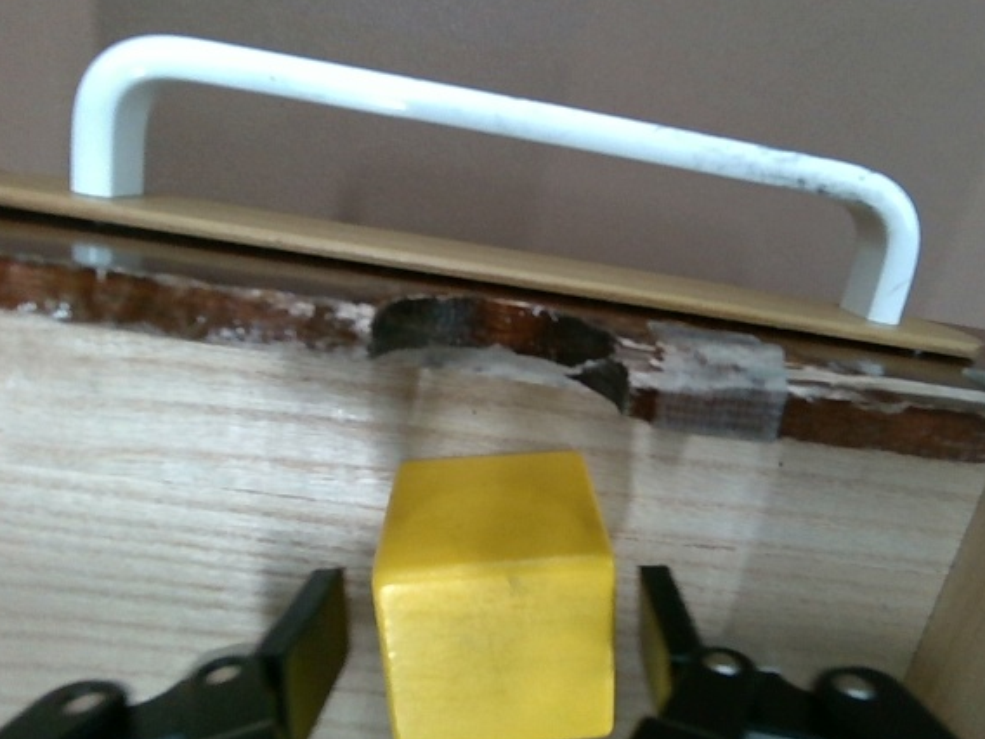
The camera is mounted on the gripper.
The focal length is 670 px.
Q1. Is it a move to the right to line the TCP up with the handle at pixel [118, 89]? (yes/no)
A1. No.

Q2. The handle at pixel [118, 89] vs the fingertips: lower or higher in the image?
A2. Higher.

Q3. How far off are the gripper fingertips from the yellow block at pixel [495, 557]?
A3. About 3.4 centimeters.

